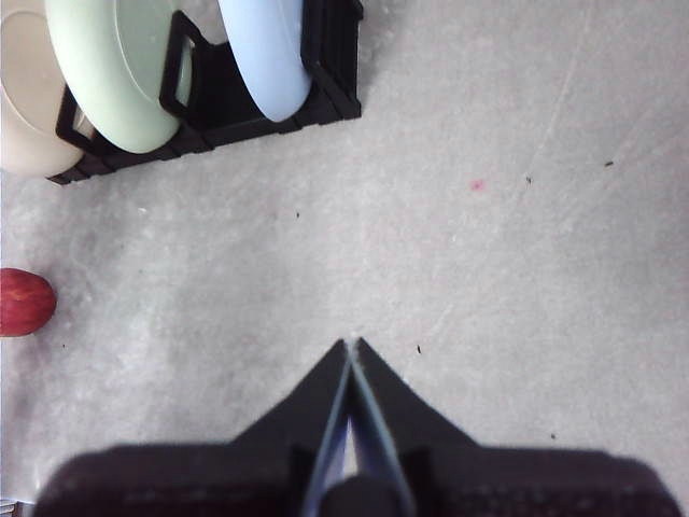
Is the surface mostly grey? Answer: Yes, it is
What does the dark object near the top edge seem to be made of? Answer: plastic
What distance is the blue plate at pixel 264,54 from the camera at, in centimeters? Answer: 32.8 centimetres
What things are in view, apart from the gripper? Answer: three plates, a rack, a red apple
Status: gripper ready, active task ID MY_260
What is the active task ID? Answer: MY_260
